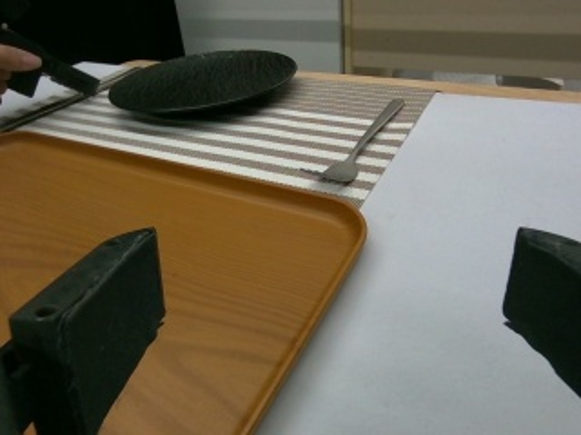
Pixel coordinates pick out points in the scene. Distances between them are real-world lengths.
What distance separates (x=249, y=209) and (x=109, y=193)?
111mm

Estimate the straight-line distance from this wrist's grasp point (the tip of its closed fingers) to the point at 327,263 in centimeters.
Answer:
9.9

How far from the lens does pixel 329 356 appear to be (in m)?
0.17

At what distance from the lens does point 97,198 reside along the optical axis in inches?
11.19

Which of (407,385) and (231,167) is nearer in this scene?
(407,385)

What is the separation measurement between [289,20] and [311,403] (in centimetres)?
154.9

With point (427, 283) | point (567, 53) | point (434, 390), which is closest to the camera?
point (434, 390)

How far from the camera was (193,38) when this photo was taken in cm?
168.7

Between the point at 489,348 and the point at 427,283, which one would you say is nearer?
the point at 489,348

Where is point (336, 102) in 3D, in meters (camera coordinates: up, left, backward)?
(0.118, -0.047, -0.402)

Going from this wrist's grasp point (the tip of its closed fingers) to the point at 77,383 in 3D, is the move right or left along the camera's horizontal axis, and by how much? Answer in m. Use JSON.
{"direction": "left", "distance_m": 0.043}

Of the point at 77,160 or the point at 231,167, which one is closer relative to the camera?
the point at 231,167

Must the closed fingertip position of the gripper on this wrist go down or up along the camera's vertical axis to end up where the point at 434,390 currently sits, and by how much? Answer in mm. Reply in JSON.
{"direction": "down", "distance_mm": 60}

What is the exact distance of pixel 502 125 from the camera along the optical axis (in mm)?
326

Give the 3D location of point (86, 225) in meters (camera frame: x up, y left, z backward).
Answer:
(-0.005, 0.132, -0.257)

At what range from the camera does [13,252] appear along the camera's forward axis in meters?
0.24

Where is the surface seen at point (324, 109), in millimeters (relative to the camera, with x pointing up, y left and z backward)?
(106, -33, -387)

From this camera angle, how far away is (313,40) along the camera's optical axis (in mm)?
1473

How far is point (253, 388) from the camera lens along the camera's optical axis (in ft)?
0.51

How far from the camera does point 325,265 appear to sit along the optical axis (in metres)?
0.21

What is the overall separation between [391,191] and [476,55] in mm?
1270

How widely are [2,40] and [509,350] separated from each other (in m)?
0.48

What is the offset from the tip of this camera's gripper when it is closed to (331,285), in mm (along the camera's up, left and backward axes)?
(-27, -9, -83)

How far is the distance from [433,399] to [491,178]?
17.1 cm

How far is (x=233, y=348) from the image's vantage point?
0.562 ft

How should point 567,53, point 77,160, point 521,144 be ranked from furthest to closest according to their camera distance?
1. point 567,53
2. point 77,160
3. point 521,144
